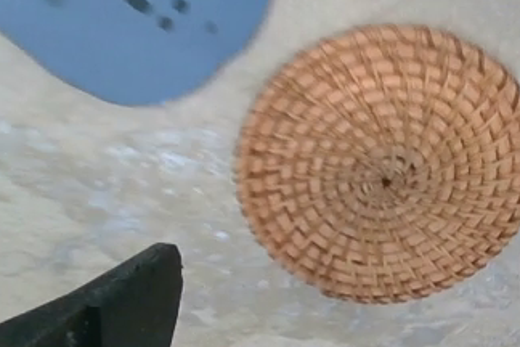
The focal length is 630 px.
Which way should the woven coaster at (389, 161) slide to get closer to the centre of the photo, left or right? Format: JSON

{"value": "left"}

Is the woven coaster at (389, 161) neither right of the centre nor in the exact middle of the photo? Format: JSON

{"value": "no"}

